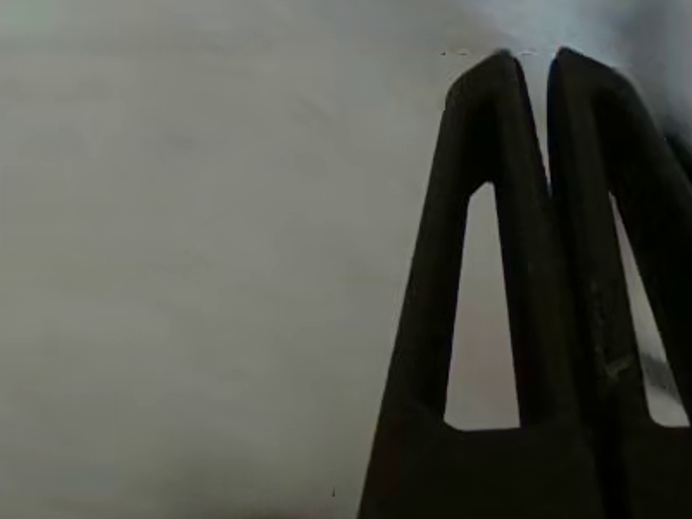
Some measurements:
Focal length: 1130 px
Question: What is the distance between the camera and the surface at (263, 152) in centimetres?
Answer: 58.8 cm.

Question: Looking at this photo, what's the depth of the surface at (380, 223) in centimetres?
Answer: 62.8 cm.

Question: The surface at (311, 238) is less than 100 cm from camera, true? (yes/no)
Answer: Yes.

Question: How far would I have to move to get from the surface at (311, 238) to the surface at (257, 26) in a straight line in centimetres?
Answer: 12.9 cm.

Question: Quick one: depth of the surface at (276, 331) in centimetres?
Answer: 65.1 cm.

Question: depth from camera for the surface at (257, 26)
(Unit: centimetres)
Answer: 55.0 cm.

Question: Report the point-to-point distance between the surface at (404, 175) and the surface at (276, 331). (Unit: centimetres)
Answer: 11.8 cm.

Question: How far away from the viewer does the surface at (404, 175) sit in centimetres?
Answer: 61.3 cm.

